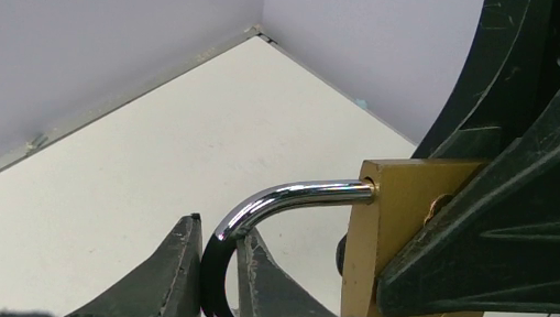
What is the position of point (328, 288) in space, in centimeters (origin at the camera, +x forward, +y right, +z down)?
(64.6, 6.4, 17.7)

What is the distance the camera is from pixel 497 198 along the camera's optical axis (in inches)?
5.05

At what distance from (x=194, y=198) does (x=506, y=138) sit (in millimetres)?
586

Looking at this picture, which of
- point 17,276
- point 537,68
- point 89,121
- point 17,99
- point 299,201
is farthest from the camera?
point 89,121

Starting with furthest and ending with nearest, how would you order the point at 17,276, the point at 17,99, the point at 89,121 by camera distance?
the point at 89,121 > the point at 17,99 > the point at 17,276

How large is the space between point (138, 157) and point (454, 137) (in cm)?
64.8

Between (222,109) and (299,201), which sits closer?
(299,201)

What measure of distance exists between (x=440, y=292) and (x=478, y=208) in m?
0.025

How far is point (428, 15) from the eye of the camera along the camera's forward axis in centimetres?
77.7

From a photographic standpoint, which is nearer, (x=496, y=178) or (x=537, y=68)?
(x=496, y=178)

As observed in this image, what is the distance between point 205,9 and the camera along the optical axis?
2.897 ft

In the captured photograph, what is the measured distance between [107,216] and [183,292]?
24.73 inches

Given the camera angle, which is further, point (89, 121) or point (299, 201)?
point (89, 121)

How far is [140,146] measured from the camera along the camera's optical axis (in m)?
0.756

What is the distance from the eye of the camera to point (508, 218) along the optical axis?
132 millimetres

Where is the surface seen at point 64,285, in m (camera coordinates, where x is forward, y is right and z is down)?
(0.594, -0.282, 0.166)

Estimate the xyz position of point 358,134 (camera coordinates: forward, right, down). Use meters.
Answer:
(0.836, 0.132, -0.040)

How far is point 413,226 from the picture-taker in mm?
138

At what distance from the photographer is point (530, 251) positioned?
0.136 metres

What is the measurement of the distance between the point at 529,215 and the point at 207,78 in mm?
787

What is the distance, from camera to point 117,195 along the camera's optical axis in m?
0.691

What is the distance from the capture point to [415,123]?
0.884 m

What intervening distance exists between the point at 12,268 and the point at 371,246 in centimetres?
60.9
